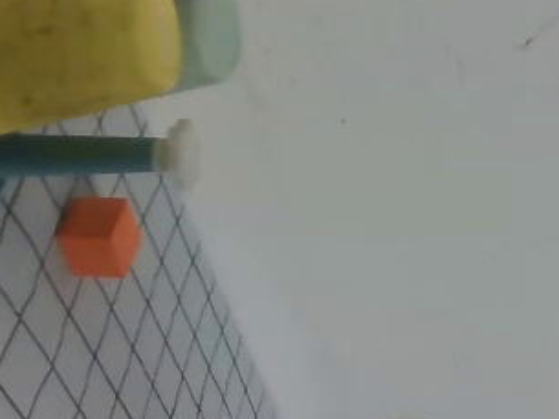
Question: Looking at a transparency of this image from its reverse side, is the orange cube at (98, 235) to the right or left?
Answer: Right

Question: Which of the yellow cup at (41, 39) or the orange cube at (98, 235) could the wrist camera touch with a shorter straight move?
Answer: The yellow cup

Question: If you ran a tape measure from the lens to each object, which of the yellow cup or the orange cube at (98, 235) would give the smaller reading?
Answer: The yellow cup

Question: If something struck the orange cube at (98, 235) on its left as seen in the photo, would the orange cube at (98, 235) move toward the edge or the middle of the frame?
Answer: The middle

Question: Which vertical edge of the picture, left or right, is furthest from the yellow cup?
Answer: Right

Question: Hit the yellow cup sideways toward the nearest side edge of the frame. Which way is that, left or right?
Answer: Left

